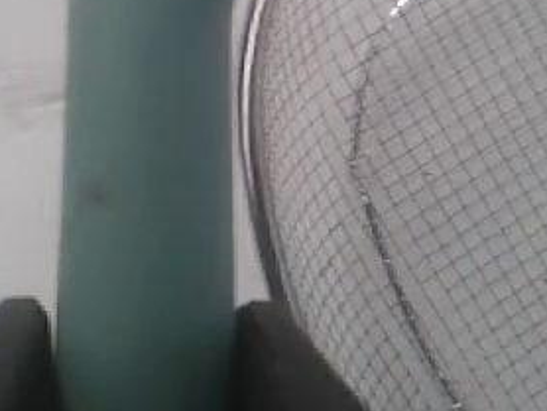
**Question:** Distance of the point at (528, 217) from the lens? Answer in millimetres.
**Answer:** 330 millimetres

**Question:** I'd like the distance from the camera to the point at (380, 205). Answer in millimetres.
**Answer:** 318 millimetres

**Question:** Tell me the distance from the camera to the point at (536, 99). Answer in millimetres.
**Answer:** 326 millimetres

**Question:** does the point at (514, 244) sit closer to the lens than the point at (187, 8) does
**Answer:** no

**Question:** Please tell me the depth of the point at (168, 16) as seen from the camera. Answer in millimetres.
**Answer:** 98 millimetres

